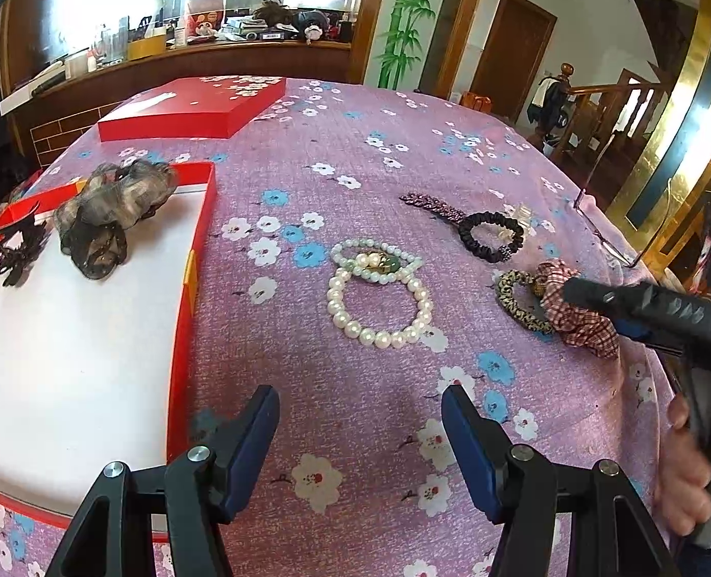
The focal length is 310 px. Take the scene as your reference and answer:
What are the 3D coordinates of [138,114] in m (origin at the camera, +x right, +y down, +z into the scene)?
(-0.295, -0.244, 0.303)

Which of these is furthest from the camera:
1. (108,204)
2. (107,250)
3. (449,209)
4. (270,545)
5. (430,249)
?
(449,209)

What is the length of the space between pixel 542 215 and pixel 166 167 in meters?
0.398

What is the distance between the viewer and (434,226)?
0.885 feet

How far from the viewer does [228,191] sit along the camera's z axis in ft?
0.836

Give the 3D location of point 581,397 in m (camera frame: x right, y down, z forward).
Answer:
(0.161, 0.075, 0.171)

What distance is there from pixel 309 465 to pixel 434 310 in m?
0.125

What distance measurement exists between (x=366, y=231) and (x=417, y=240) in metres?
0.042

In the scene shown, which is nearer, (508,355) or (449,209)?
(508,355)

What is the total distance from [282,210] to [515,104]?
5044mm

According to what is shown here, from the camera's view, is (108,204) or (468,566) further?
(108,204)

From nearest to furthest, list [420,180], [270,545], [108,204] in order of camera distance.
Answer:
1. [270,545]
2. [108,204]
3. [420,180]

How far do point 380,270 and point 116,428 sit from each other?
18.5 cm

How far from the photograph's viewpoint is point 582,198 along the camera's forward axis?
369 mm

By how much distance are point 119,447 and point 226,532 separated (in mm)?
65

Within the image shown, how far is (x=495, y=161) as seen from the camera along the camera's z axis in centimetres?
42.7

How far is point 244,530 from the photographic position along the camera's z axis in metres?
0.100

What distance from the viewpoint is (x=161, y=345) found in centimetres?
14.5

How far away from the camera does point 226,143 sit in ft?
1.052

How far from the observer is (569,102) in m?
2.012

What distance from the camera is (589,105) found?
2.001 m

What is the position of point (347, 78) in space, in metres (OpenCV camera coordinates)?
(-0.023, -0.564, 0.705)

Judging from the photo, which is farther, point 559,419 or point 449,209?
point 449,209
